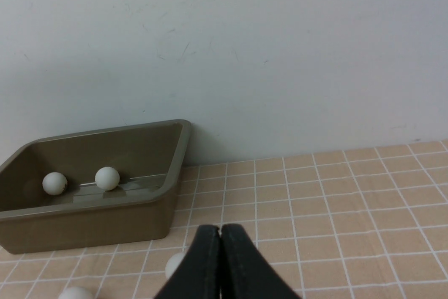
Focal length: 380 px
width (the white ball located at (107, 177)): 41 millimetres.
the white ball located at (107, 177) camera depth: 644 millimetres.
